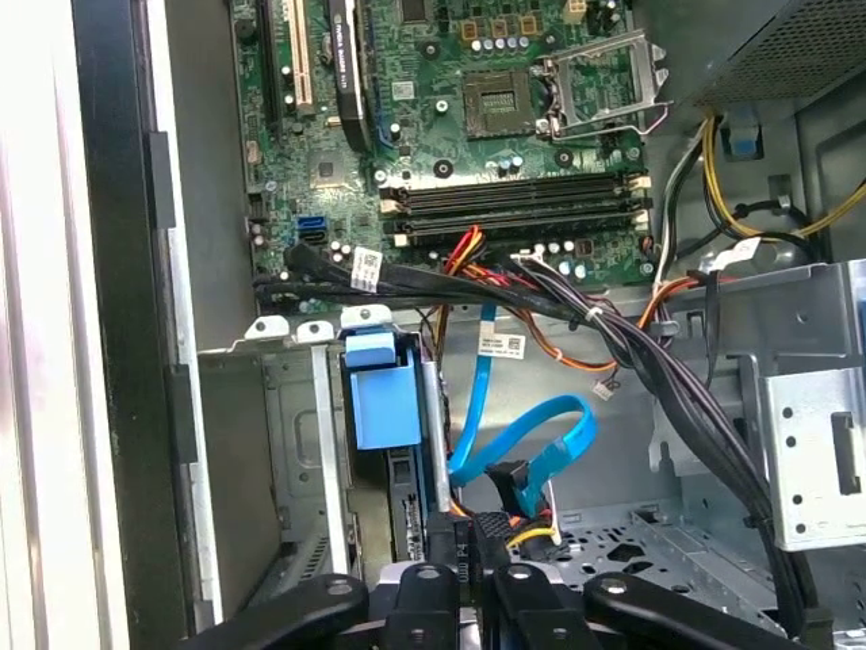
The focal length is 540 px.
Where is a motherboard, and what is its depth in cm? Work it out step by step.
Location: (403, 122)
Edges: (242, 143), (642, 143)
Size in the image = 642 − 242 = 400 px
Real size ≈ 24.5 cm
Depth = focal length × real size / size in the image = 540 × 24.5 / 400 = 33.1 cm
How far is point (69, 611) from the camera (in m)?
0.337
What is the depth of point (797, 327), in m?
0.214
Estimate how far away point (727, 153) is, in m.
0.344
